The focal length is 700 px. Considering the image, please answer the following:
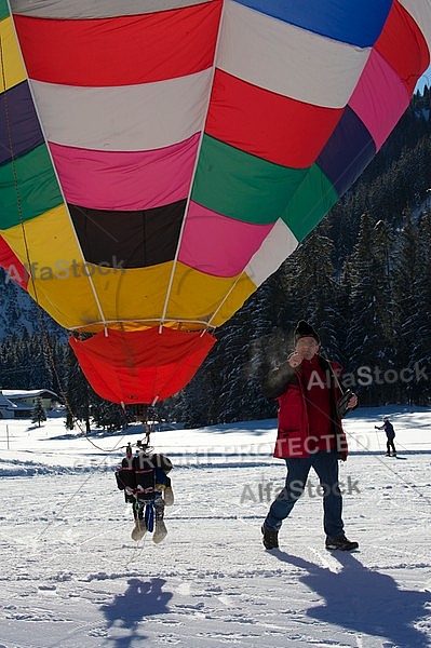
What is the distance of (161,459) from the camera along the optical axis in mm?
5059

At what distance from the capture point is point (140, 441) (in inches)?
196

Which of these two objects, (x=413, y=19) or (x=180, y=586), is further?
(x=413, y=19)

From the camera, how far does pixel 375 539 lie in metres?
4.85

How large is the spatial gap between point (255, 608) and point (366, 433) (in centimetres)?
2313

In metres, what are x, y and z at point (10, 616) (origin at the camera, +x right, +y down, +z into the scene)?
(-0.96, 1.37, 3.30)

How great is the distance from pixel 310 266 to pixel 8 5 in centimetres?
4024

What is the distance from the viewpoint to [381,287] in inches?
1726

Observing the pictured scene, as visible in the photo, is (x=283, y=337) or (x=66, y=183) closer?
(x=66, y=183)

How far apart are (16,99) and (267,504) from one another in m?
4.66

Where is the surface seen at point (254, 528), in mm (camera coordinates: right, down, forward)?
(311, 1639, 5629)

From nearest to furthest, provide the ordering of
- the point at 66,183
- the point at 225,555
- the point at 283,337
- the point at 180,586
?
the point at 180,586 → the point at 225,555 → the point at 66,183 → the point at 283,337

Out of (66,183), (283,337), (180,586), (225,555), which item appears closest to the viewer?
(180,586)

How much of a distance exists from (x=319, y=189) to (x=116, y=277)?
2.07 m

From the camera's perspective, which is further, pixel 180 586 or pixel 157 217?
pixel 157 217

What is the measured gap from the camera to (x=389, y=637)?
9.49 ft

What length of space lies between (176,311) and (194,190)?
980 mm

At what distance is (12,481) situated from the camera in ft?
38.1

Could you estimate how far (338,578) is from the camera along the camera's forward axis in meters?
3.81

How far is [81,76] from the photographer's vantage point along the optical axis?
193 inches

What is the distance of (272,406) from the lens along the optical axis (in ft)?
124

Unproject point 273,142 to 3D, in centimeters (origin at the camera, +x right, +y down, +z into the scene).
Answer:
(47, -145, 561)

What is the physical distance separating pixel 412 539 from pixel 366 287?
38559mm
